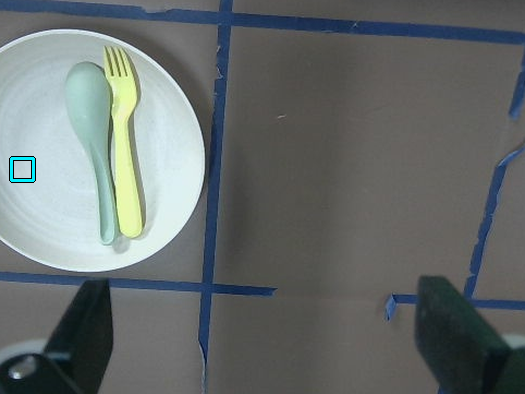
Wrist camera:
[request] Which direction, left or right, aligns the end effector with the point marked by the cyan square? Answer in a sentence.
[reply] Relative to my fingers, the point marked by the cyan square is on my left.
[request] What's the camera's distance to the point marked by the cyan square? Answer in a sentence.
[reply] From the viewpoint of this photo, the point marked by the cyan square is 0.428 m away.
